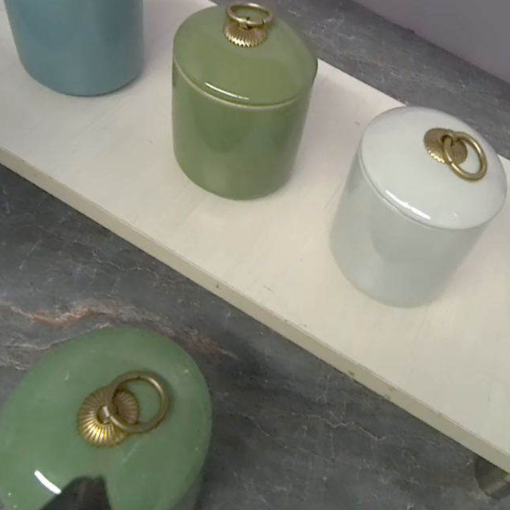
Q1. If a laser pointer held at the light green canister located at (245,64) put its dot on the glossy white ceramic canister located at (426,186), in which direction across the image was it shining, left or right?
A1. Right.

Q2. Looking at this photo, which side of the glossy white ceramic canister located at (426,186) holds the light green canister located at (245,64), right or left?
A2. Left.

